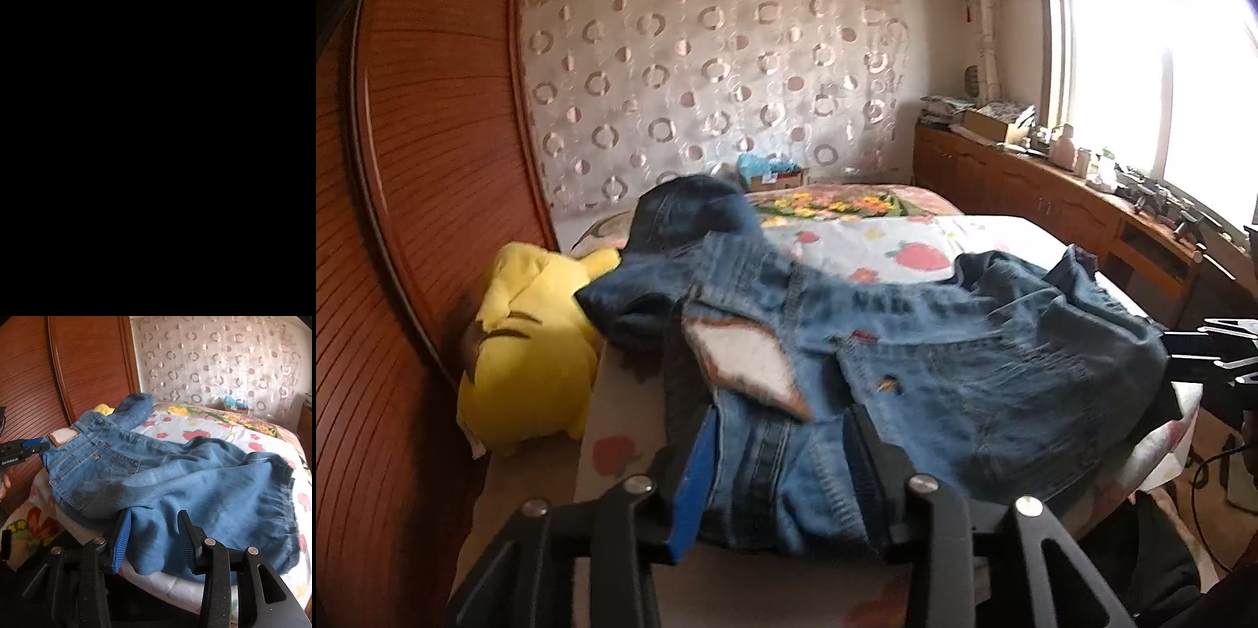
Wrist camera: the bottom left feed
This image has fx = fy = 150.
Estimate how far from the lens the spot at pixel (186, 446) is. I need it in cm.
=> Its depth is about 30.6 centimeters.
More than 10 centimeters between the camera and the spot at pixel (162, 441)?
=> Yes.
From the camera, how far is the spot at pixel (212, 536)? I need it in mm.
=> It's 146 millimeters away.
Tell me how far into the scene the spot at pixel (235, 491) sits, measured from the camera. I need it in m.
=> Around 0.181 meters.
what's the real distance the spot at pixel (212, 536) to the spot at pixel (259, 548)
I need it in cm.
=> The distance is about 7.2 centimeters.
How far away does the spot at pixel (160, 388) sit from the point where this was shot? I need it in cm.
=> It's roughly 201.6 centimeters from the lens.
